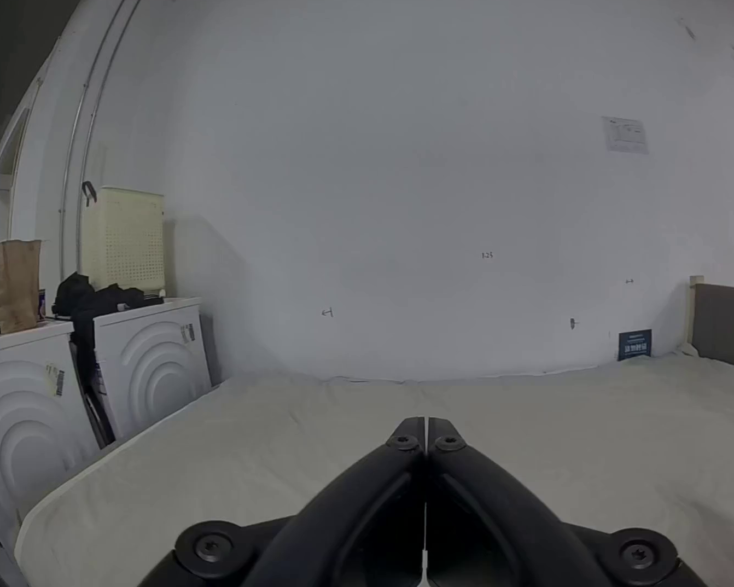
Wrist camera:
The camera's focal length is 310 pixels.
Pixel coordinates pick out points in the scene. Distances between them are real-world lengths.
[request] What's the spatial distance between point column 537, row 55 and point column 629, row 424?
[reply] around 144.2 cm
[request] Which of point column 537, row 55 or point column 638, row 428 is the shorter distance from the camera?
[reply] point column 638, row 428
[request] For this image, determine the depth of point column 629, row 424.
[reply] around 53.9 cm
[request] Not the pixel distance, the real one: how far is point column 441, row 337 from point column 440, row 51?
[reply] around 121.7 cm
[request] How far into the scene is point column 440, row 51, counting from the camera?
[reply] around 104.5 cm
[request] Looking at this photo, what's the depth of point column 462, row 24?
[reply] around 100.0 cm
